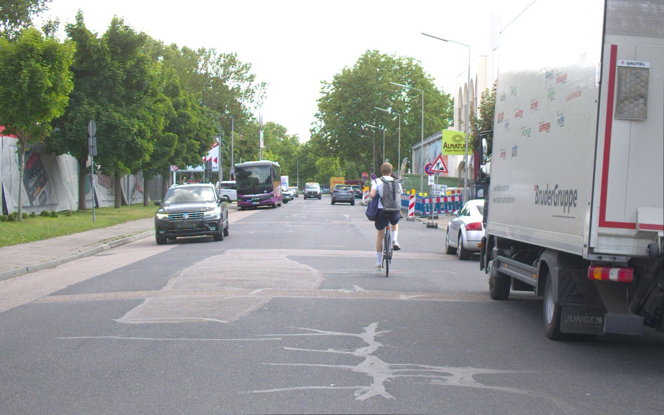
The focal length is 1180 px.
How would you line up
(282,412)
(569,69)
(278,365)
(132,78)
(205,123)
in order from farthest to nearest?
1. (205,123)
2. (132,78)
3. (569,69)
4. (278,365)
5. (282,412)

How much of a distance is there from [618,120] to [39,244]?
2341cm

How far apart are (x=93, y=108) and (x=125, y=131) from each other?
1.68 metres

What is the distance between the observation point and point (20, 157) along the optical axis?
49579 mm

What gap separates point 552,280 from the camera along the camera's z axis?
12.5m

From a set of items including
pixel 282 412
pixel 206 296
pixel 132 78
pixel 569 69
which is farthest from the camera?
pixel 132 78

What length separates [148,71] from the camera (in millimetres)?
53596

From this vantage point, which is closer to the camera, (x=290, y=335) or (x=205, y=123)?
(x=290, y=335)

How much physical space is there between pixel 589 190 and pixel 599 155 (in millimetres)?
343

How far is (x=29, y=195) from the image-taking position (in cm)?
5032

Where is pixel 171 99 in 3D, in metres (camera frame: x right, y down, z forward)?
(-8.74, -5.69, 65.25)

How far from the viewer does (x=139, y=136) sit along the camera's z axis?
52214 millimetres

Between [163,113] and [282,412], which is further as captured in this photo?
[163,113]

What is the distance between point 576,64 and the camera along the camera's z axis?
1090 centimetres

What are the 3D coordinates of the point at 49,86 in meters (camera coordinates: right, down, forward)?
(-9.71, -4.01, 41.06)

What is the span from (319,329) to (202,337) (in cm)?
128

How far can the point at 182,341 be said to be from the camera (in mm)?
11320

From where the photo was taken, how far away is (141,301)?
15.2 meters

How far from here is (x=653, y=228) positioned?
31.3ft

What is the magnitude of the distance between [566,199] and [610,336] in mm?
1567

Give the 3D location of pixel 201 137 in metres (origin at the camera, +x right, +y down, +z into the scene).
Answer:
(-8.06, -4.11, 74.65)

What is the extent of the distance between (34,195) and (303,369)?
3470 cm

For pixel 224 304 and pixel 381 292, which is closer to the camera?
pixel 224 304
